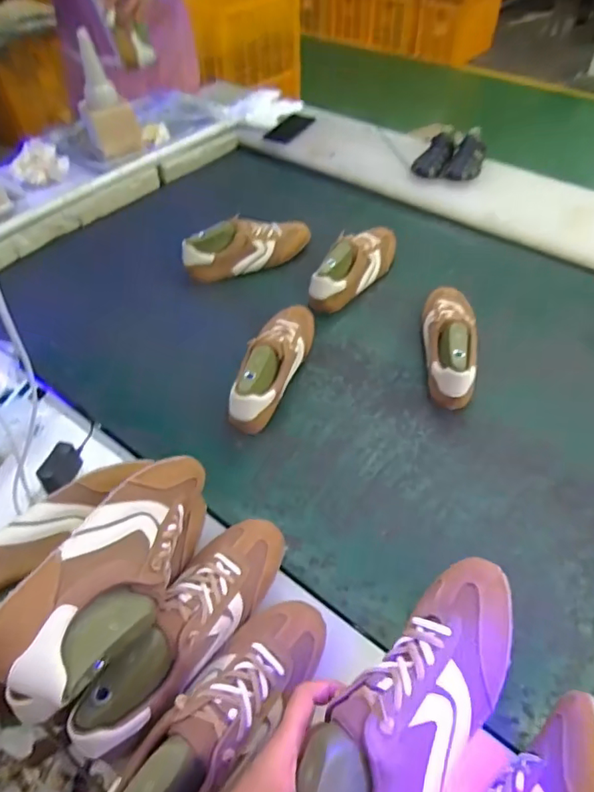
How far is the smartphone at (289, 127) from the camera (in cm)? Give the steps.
Edges: (263, 138), (315, 119)
Actual span parallel to the image plane ≈ 14.8 cm
Span in the image = √((315 − 263)² + (138 − 119)²) = 55 px
Focal length ≈ 520 px
Depth = focal length × actual span / span in the image = 520 × 14.8 / 55 = 139.9 cm
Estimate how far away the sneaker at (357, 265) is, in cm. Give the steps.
Edges: (308, 303), (394, 234)
Actual span parallel to the image plane ≈ 21.1 cm
Span in the image = √((394 − 308)² + (303 − 234)²) = 110 px
Depth = focal length × actual span / span in the image = 520 × 21.1 / 110 = 99.7 cm
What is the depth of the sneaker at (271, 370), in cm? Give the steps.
Edges: (305, 306), (236, 427)
Actual span parallel to the image plane ≈ 22.2 cm
Span in the image = √((305 − 236)² + (427 − 306)²) = 139 px
Depth = focal length × actual span / span in the image = 520 × 22.2 / 139 = 83.1 cm
